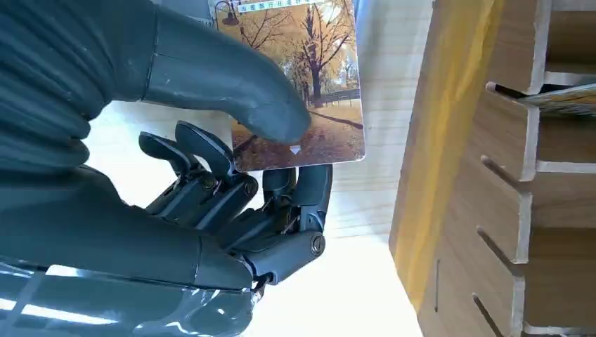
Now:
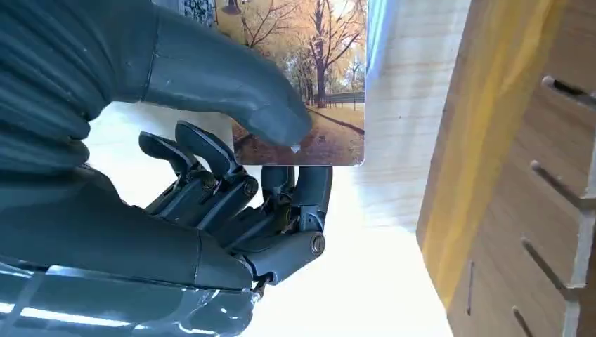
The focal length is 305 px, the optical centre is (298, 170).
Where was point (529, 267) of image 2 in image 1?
[484, 252]
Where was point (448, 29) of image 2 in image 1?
[411, 50]
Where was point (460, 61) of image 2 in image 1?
[422, 78]
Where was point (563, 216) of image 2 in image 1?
[507, 200]
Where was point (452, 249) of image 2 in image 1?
[420, 251]
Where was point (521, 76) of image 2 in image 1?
[470, 85]
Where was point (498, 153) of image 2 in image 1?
[455, 154]
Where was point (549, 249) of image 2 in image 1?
[498, 232]
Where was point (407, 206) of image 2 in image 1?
[380, 215]
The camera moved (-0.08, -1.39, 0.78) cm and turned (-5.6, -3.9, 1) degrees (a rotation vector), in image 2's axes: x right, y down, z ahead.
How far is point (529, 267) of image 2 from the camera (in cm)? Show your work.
In image 1: (484, 252)
Lens distortion: small
Corrected for the turn = (484, 252) rotated by (5.6, 3.9, -1) degrees = (511, 220)
Parallax in y = 220 − 267 = -47 px
Pixels from centre = 220 − 170 = 50 px
Depth = (focal length × move down − pixels from centre × move ahead) ÷ parallax = (305 × (-1.39) − 50 × 0.78) ÷ (-47) = (-423.95 − 39) ÷ (-47) = -462.95 ÷ (-47) = 9.8 cm
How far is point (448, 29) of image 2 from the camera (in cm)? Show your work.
In image 1: (411, 50)
Lens distortion: small
Corrected for the turn = (411, 50) rotated by (5.6, 3.9, -1) degrees = (439, 8)
Parallax in y = 8 − 29 = -21 px
Pixels from centre = 8 − 170 = -162 px
Depth = (focal length × move down − pixels from centre × move ahead) ÷ parallax = (305 × (-1.39) − (-162) × 0.78) ÷ (-21) = (-423.95 − (-126.36)) ÷ (-21) = -297.59 ÷ (-21) = 14.2 cm
